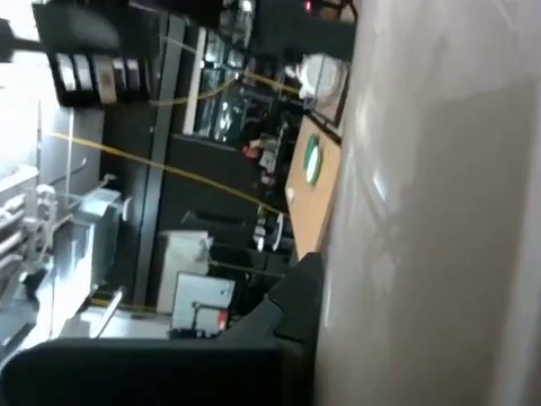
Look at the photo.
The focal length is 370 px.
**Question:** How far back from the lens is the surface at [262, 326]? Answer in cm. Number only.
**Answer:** 6.3

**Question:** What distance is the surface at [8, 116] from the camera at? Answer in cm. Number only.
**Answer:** 308.8

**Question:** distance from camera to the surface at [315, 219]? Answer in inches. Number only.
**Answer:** 79.2

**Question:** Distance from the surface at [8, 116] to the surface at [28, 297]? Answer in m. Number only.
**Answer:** 1.528

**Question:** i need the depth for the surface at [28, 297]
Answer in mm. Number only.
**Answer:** 3335

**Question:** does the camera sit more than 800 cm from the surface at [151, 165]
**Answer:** no

